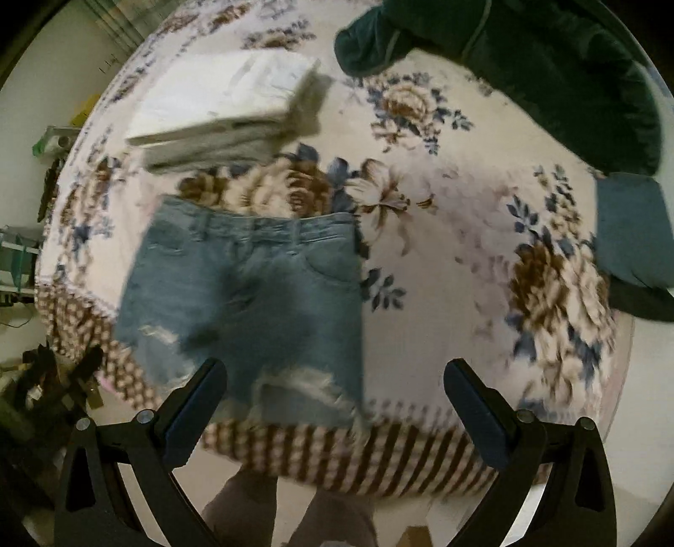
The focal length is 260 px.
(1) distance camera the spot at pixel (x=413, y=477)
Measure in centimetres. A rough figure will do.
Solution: about 25 centimetres
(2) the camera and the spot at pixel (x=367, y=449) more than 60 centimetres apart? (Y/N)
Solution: N
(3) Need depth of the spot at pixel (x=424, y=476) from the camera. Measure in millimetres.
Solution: about 249 millimetres
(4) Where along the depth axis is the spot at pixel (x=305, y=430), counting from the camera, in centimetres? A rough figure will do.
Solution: about 27 centimetres
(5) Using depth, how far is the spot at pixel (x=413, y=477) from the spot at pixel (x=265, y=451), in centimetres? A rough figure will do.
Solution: about 19 centimetres
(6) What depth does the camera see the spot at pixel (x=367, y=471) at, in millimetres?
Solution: about 257 millimetres
